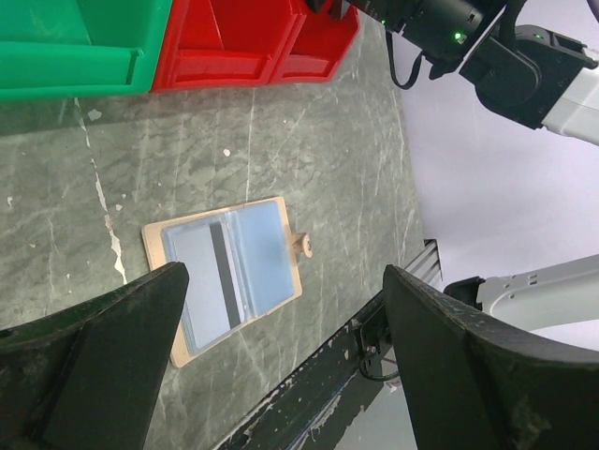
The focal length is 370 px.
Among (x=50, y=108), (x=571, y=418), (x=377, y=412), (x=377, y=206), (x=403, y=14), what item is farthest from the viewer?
(x=377, y=206)

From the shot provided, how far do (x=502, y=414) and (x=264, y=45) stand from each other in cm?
30.2

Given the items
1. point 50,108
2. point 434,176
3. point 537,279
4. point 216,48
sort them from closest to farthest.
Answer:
point 50,108
point 216,48
point 537,279
point 434,176

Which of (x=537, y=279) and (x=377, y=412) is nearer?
(x=537, y=279)

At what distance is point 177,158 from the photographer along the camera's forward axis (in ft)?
0.920

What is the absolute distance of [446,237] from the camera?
2.512 ft

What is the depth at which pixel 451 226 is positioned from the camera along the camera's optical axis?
0.755 m

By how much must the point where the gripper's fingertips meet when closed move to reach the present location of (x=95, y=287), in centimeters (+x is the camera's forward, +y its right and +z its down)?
(7.5, -12.6, 1.8)

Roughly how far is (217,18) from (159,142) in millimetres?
133

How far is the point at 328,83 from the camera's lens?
1.555 feet

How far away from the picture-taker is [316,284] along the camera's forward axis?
41.7cm

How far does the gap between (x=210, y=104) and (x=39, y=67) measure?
15.1 cm

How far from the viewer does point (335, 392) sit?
42.6 cm

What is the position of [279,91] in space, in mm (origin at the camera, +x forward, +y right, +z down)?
(388, -20, -144)

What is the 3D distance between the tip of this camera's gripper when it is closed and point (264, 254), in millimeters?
194

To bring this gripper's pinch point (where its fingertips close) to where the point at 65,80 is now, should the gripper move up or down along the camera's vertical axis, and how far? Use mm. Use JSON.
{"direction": "up", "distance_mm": 93}

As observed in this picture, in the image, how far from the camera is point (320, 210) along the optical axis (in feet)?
1.430

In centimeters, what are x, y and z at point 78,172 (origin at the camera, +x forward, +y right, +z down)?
(22.2, -13.5, -3.4)

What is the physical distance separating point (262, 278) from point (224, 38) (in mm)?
215

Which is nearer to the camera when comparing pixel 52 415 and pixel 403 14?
pixel 52 415

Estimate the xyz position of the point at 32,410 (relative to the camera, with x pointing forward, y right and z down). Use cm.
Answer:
(6.2, -4.5, 3.1)

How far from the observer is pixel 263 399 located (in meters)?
0.335

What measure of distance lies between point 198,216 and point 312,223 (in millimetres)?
160

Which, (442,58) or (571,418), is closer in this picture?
(571,418)

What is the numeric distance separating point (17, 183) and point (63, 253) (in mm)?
45

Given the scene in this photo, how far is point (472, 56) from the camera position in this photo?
285 millimetres

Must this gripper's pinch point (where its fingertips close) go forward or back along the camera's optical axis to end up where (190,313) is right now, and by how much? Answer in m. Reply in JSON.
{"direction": "forward", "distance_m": 0.122}
